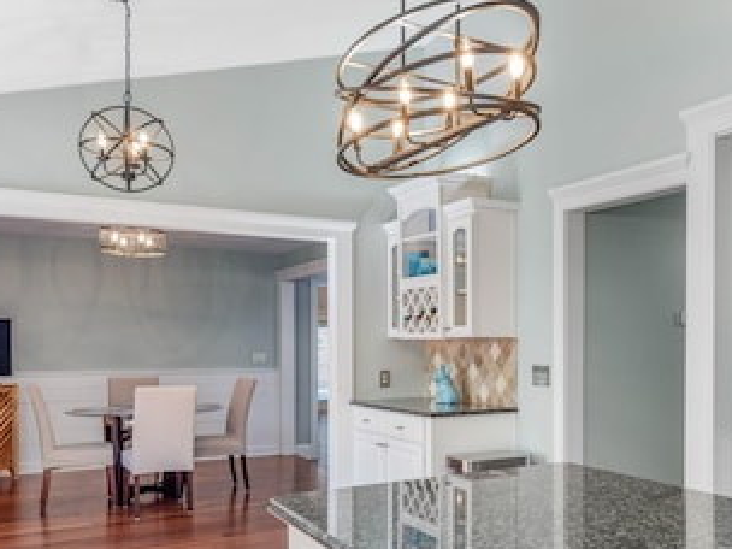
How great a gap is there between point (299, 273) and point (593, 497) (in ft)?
22.4

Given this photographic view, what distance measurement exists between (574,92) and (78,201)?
2.91 m

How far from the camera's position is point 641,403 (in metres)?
4.44

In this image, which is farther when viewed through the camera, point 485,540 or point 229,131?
point 229,131

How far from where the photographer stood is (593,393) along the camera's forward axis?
432cm

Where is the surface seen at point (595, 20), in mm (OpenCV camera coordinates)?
(1196, -1309, 4101)

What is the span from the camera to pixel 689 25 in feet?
11.3

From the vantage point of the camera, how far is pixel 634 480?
7.35 feet

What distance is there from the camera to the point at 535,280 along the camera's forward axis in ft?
15.1

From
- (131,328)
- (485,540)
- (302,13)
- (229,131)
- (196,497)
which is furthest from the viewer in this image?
(131,328)

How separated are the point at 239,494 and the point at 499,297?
3.27m

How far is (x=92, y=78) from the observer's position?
4992 mm

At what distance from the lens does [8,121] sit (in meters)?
4.93

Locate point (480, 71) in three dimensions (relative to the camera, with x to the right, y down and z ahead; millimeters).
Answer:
(744, -1283, 5139)

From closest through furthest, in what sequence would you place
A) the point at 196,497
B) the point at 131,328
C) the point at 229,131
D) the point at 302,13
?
the point at 302,13 → the point at 229,131 → the point at 196,497 → the point at 131,328

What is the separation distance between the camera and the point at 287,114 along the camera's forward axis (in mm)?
5590

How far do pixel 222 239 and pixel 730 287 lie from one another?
599cm

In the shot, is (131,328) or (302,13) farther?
(131,328)

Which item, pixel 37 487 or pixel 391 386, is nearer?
pixel 391 386

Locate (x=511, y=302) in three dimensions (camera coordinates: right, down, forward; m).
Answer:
(0.89, 0.17, 4.78)

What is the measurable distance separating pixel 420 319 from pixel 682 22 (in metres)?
2.46

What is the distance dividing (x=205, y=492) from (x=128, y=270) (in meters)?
2.82

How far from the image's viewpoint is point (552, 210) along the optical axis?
4.45m
